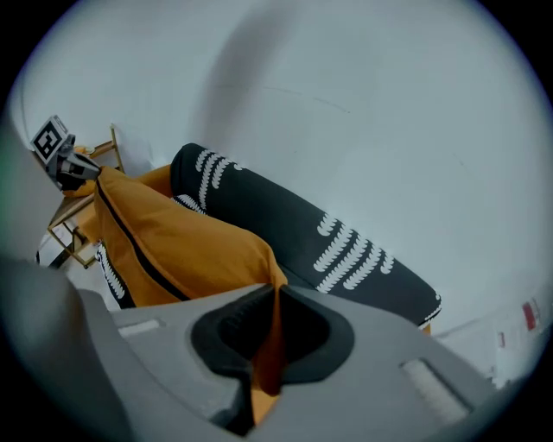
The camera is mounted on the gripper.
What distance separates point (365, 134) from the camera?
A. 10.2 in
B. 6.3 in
A
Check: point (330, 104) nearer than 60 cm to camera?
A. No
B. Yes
B
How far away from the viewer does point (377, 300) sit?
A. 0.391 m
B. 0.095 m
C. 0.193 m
A
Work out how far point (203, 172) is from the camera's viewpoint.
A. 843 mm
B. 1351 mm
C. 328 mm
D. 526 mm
D
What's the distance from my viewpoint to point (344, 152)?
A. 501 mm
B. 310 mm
B
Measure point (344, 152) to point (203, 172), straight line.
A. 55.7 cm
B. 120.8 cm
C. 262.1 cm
A
